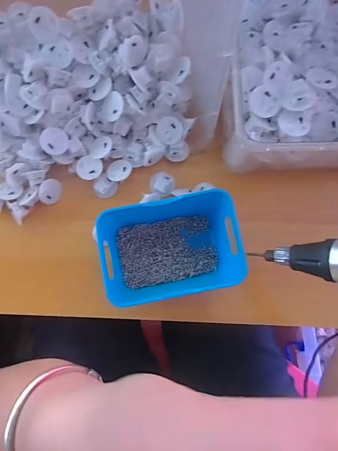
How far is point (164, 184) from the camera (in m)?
0.381
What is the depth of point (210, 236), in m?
0.318
